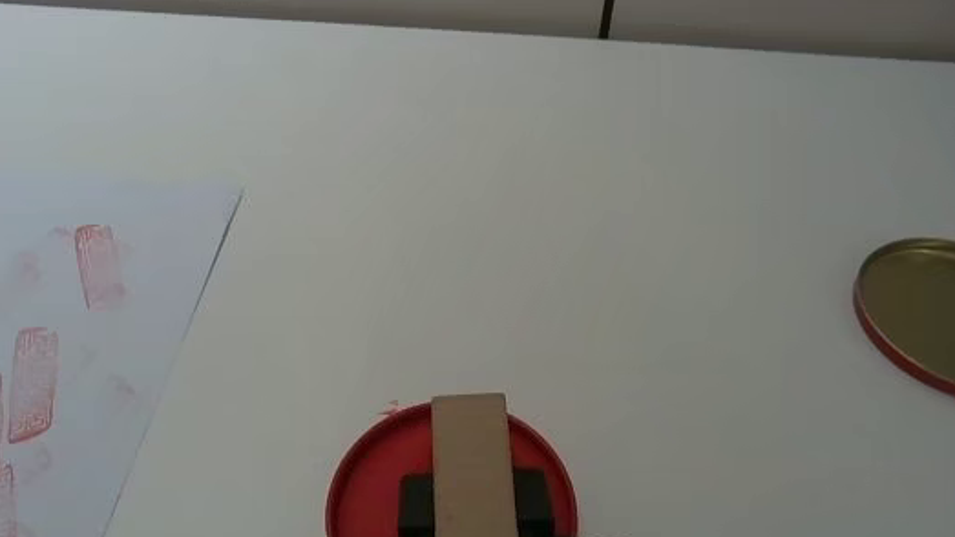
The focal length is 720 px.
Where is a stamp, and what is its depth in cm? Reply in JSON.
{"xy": [475, 501], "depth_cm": 16.2}
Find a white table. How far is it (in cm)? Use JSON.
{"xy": [422, 150], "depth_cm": 27.9}
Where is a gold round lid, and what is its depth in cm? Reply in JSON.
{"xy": [948, 296], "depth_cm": 23.2}
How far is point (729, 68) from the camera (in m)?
0.307
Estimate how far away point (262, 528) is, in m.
0.189
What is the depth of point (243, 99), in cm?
29.7
